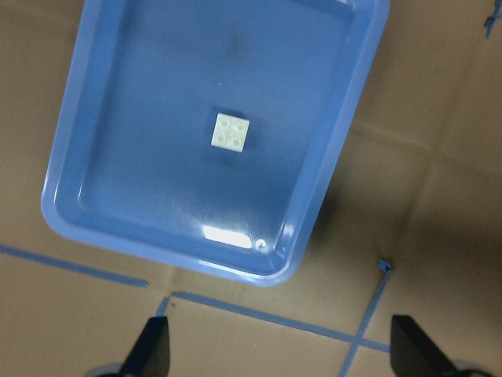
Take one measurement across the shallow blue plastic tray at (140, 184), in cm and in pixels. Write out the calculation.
True size ≈ 29.2 cm
Edge pixels: (66, 83), (341, 147)
Size in the image = √((341 − 66)² + (147 − 83)²) = 282 px
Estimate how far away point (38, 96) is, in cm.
39.9
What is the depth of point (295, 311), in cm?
49.2
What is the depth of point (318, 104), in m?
0.421
